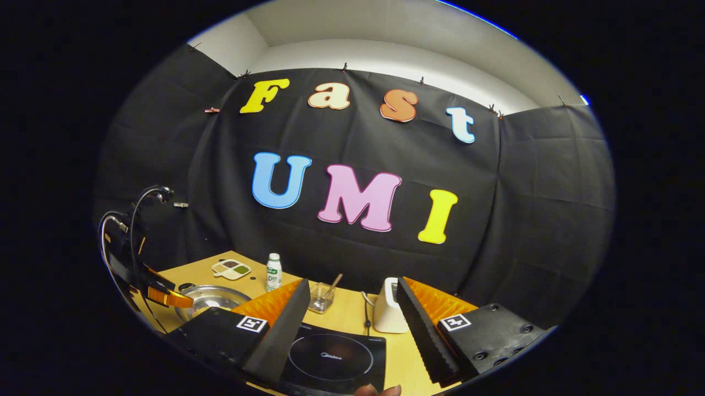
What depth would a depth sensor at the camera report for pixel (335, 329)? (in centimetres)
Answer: It's about 42.8 cm away.
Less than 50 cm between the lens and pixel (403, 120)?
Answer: nope
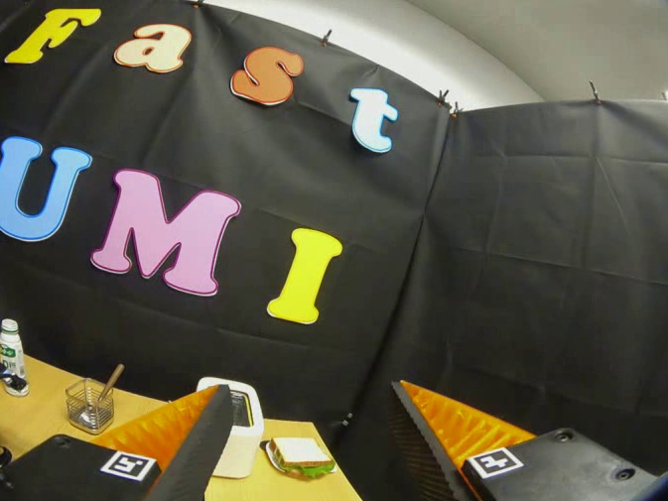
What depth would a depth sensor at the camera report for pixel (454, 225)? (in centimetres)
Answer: It's about 107.8 cm away.
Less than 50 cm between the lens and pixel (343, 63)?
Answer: nope
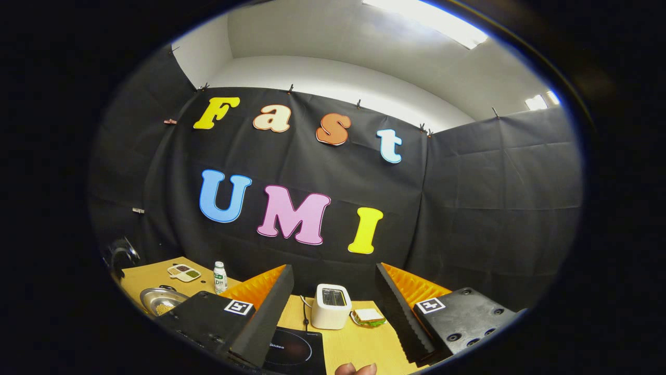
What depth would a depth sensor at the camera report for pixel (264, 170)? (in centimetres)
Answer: It's about 91.8 cm away.
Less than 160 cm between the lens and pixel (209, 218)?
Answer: yep
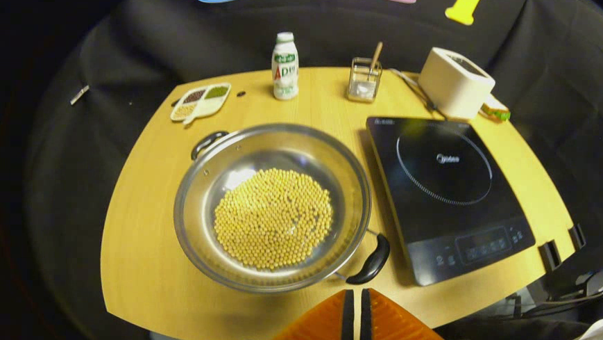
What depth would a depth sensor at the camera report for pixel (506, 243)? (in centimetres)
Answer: It's about 21.0 cm away.
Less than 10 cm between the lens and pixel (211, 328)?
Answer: nope
